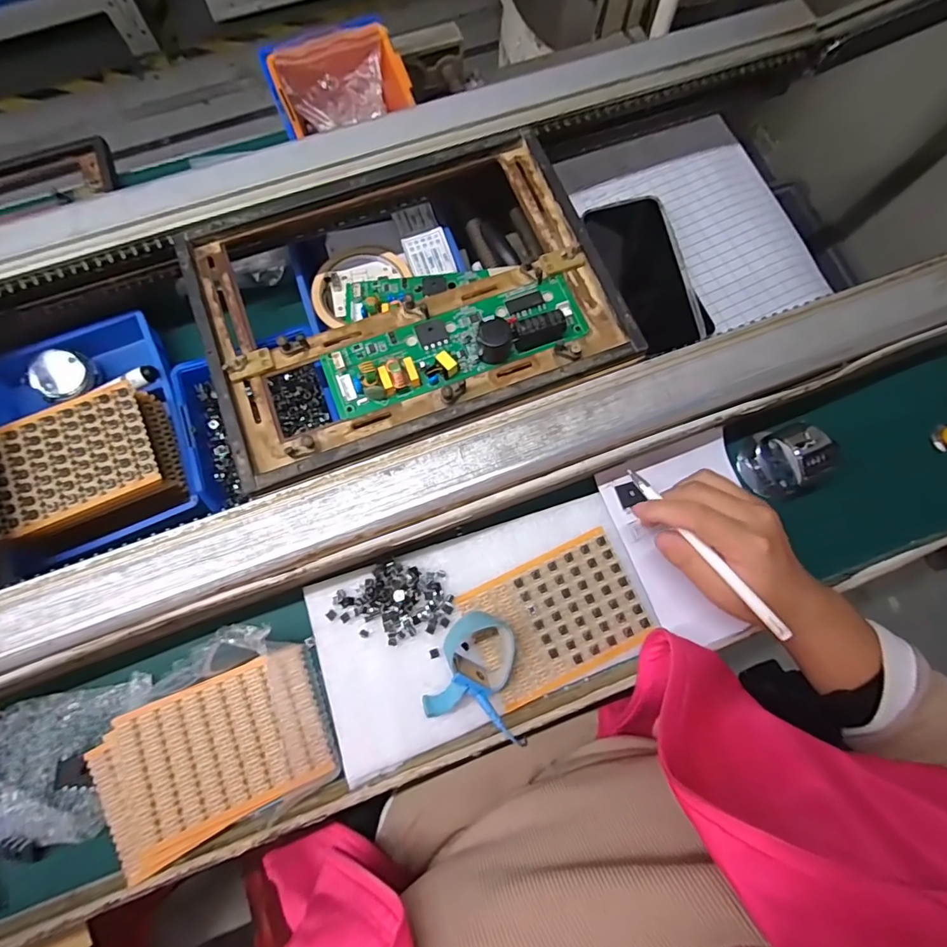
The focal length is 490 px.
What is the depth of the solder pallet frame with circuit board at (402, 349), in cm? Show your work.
Opposite edges: (210, 368), (588, 236)
Real span ≈ 29.9 cm
Span in the image = √((588 − 210)² + (368 − 236)²) = 400 px
Distance = focal length × real span ÷ span in the image = 490 × 29.9 ÷ 400 = 36.6 cm
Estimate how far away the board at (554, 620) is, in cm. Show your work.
Opposite edges: (502, 696), (652, 620)
Real span ≈ 12.2 cm
Span in the image = √((652 − 502)² + (696 − 620)²) = 168 px
Distance = focal length × real span ÷ span in the image = 490 × 12.2 ÷ 168 = 35.6 cm
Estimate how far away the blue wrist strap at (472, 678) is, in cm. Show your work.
Opposite edges: (506, 622), (507, 739)
Real span ≈ 8.0 cm
Span in the image = √((507 − 506)² + (739 − 622)²) = 117 px
Distance = focal length × real span ÷ span in the image = 490 × 8.0 ÷ 117 = 33.5 cm
